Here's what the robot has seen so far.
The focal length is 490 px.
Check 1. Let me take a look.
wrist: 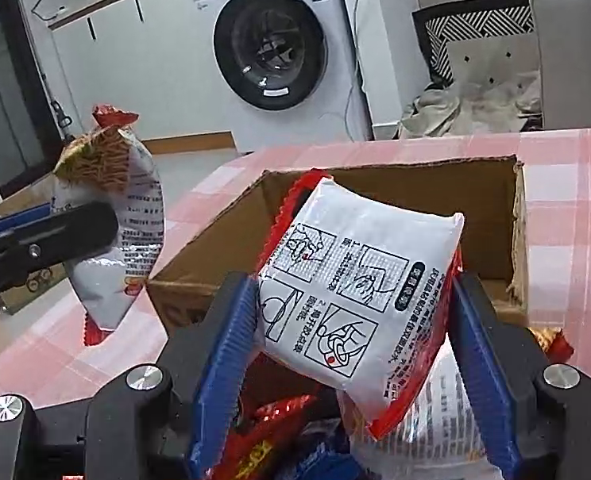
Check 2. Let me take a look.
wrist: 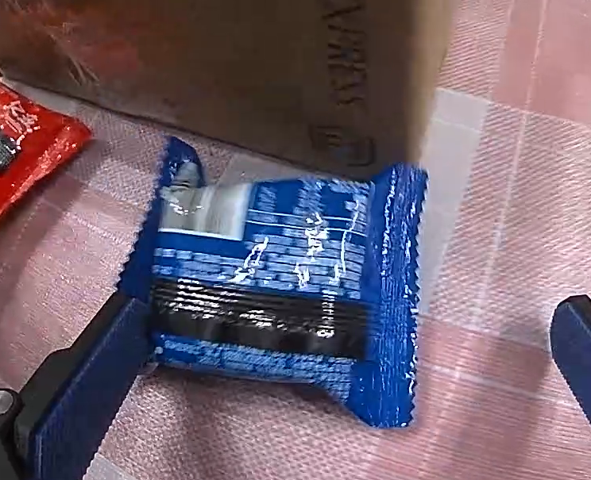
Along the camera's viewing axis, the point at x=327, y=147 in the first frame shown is 0.7m out.
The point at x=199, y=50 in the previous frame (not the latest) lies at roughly 2.4m from the camera.
